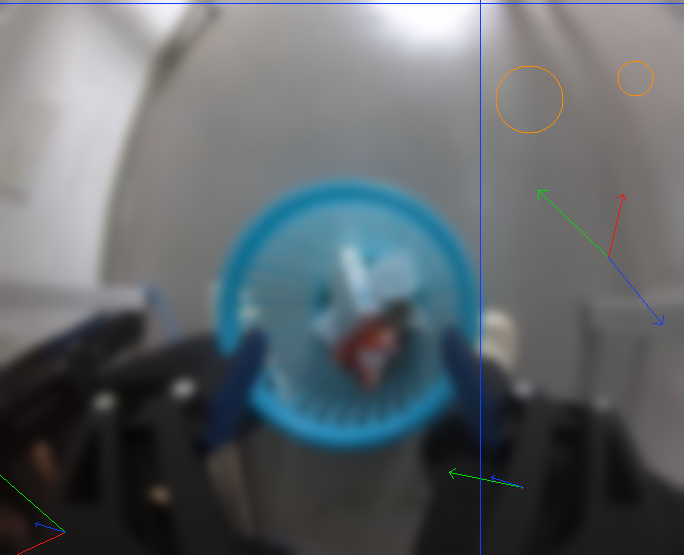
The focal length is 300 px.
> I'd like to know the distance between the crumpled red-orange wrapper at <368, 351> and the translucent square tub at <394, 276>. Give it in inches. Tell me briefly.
Estimated: 4.3 inches.
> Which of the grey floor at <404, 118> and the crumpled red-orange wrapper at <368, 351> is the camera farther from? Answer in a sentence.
The grey floor sits farther back.
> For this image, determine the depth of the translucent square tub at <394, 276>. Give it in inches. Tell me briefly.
16.0 inches, roughly.
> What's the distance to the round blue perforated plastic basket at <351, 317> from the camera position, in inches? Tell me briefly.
Maybe 16.0 inches.
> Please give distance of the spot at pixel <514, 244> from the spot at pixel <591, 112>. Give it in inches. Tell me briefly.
Best guess: 15.9 inches.
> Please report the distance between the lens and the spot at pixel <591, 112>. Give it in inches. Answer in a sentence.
It's about 16.2 inches away.
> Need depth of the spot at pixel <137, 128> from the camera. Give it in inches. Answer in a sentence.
That's 26.5 inches.
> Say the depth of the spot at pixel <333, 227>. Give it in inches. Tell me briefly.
Depth: 14.6 inches.
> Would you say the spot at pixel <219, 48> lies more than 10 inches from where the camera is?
Yes
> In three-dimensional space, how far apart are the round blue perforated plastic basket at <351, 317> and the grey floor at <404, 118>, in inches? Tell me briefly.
Best guess: 15.7 inches.
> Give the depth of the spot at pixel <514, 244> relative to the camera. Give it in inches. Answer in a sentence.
The spot at pixel <514, 244> sits about 18.1 inches away.
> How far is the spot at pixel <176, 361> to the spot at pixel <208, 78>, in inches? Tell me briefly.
Around 30.8 inches.
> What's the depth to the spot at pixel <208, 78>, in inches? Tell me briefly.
About 26.0 inches from the camera.
